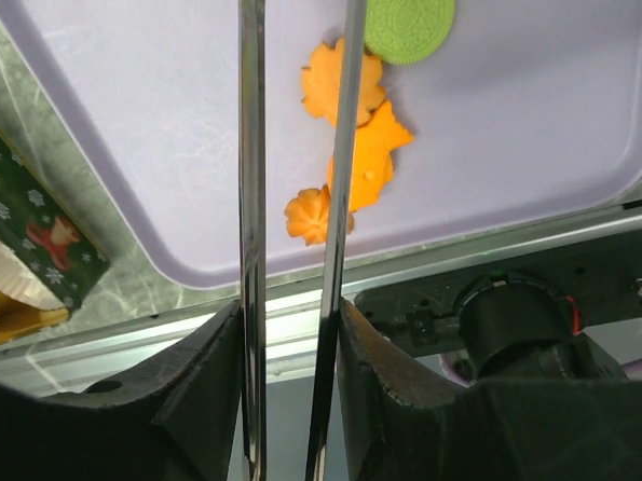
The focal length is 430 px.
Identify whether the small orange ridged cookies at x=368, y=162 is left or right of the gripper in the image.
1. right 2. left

1.

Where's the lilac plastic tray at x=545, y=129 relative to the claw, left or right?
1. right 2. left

1.

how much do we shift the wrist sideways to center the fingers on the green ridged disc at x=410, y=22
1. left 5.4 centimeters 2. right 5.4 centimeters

2.

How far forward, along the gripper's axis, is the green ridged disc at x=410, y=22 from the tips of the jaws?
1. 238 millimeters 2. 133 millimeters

2.

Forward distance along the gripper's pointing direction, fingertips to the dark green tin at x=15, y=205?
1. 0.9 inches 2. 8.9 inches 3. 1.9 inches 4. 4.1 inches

4.

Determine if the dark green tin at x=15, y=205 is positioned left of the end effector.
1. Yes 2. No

1.

